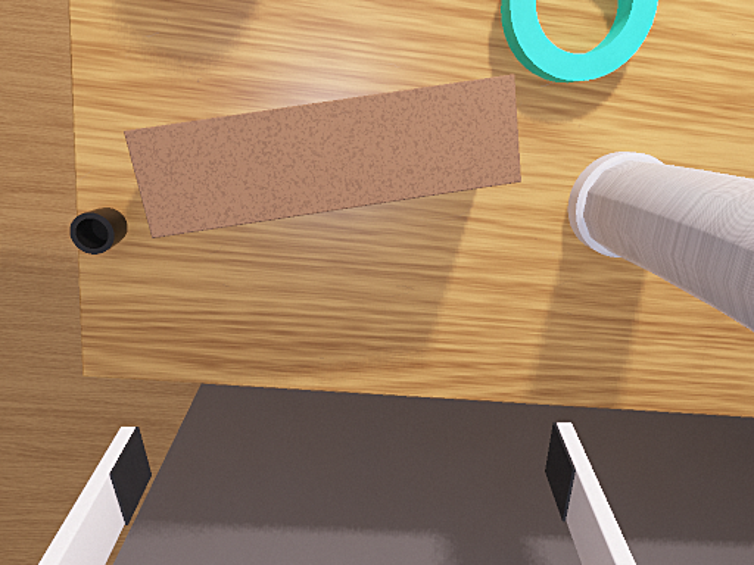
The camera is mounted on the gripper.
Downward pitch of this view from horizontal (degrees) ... 73
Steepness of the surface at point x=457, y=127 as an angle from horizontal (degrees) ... 0
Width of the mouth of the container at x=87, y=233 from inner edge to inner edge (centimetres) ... 2.4
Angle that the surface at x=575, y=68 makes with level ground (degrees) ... 0
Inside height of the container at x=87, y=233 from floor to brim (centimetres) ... 2.8
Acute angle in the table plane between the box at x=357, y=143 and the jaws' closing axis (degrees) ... 7
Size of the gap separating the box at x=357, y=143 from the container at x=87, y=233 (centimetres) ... 5.0
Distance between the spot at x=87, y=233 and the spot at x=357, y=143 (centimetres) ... 24.2
